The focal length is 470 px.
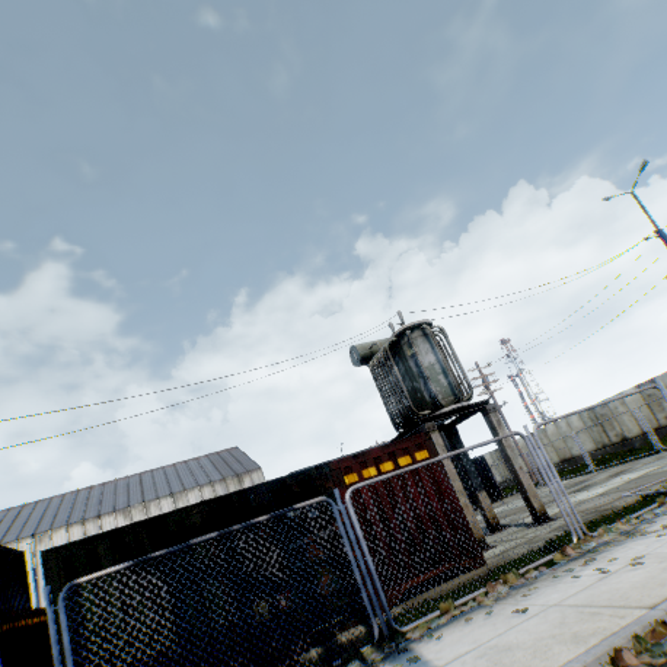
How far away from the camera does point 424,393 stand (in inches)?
537

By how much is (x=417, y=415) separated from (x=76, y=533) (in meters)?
45.0

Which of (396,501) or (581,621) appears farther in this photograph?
(396,501)

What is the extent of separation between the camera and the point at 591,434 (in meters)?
32.7

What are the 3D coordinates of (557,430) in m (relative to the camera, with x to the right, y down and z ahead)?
(17.10, 7.75, 35.41)

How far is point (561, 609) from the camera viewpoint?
5102 mm

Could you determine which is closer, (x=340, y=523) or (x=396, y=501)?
(x=340, y=523)

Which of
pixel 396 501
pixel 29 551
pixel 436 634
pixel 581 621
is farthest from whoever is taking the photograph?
pixel 29 551

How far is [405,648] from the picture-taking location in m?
5.47

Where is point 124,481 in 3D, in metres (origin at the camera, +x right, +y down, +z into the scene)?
(-26.16, 18.96, 56.37)

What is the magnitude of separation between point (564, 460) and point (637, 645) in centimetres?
3549

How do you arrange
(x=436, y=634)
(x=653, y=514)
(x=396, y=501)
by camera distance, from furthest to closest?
(x=396, y=501) → (x=653, y=514) → (x=436, y=634)

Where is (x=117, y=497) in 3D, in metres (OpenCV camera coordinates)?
(-24.34, 18.84, 50.51)

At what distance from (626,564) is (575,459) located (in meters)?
32.3

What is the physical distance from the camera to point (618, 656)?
12.4ft

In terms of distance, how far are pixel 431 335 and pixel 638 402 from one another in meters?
23.1

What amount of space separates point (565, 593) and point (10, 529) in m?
56.8

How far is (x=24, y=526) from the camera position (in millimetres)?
45809

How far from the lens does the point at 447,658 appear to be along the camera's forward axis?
190 inches

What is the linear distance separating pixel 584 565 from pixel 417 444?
4.41 m

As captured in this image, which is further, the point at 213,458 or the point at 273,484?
the point at 213,458

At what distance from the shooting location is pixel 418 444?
10.3m

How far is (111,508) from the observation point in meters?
47.0
